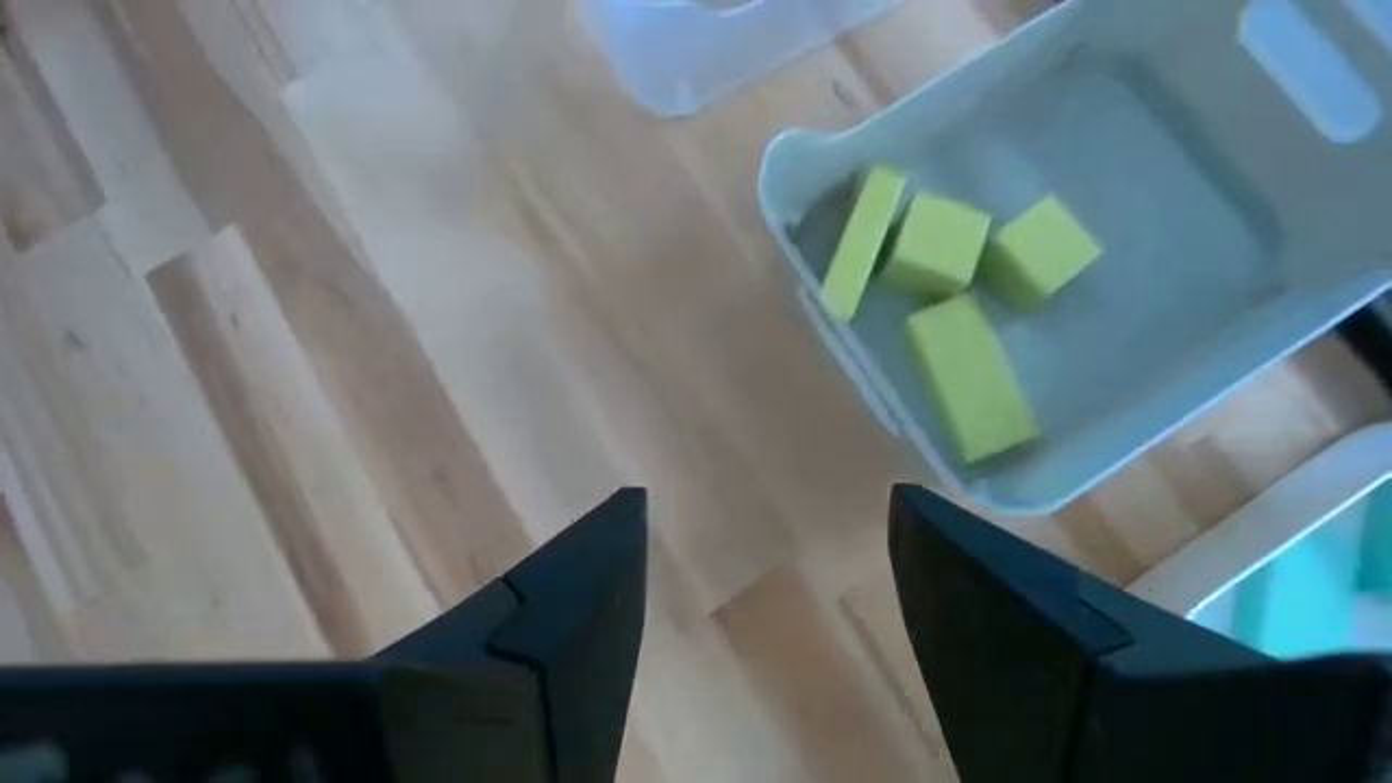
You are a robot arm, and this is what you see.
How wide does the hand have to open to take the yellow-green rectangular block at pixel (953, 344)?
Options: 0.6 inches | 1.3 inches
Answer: 1.3 inches
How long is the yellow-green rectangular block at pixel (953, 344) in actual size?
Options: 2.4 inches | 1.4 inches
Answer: 2.4 inches
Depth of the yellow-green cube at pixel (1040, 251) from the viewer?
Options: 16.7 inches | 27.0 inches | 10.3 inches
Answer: 10.3 inches
